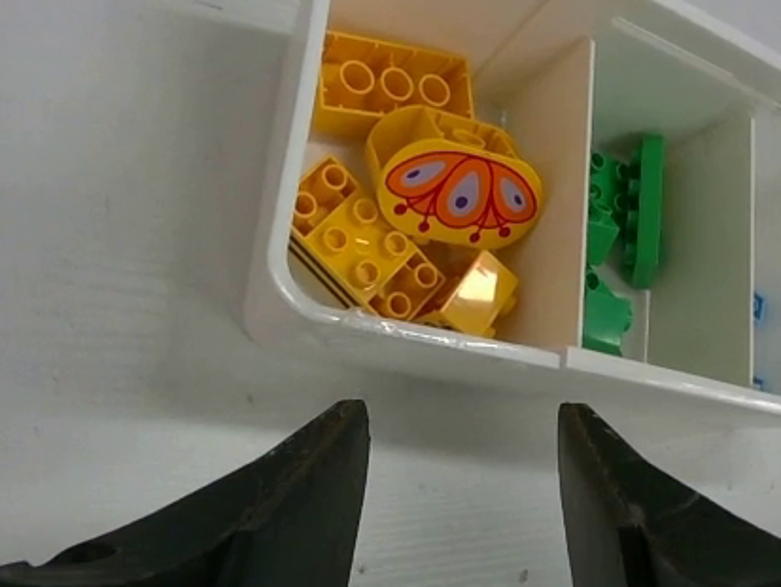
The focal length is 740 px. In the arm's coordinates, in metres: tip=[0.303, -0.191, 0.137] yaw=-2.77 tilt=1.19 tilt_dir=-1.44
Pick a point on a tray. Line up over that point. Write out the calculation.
Tray: at (458, 345)
Spot straight below the gripper: (293, 460)
Gap right in the picture ≈ 0.019 m
Gap up in the picture ≈ 0.026 m
Picture right, in the arm's axes = (cos(yaw), sin(yaw)) = (cos(-2.77), sin(-2.77)) = (-0.932, -0.363)
Picture up, in the arm's axes = (-sin(yaw), cos(yaw)) = (0.363, -0.932)
Move = gap right * picture right + gap up * picture up = 0.019 * (-0.932, -0.363) + 0.026 * (0.363, -0.932) = (-0.008, -0.031) m
Target = tip + move = (0.303, -0.191) + (-0.008, -0.031) = (0.295, -0.222) m
Distance to move = sqrt((-0.008)^2 + (-0.031)^2) = 0.032 m
Lined up before the move (within 0.02 m)? 0.032 >= 0.02, so no
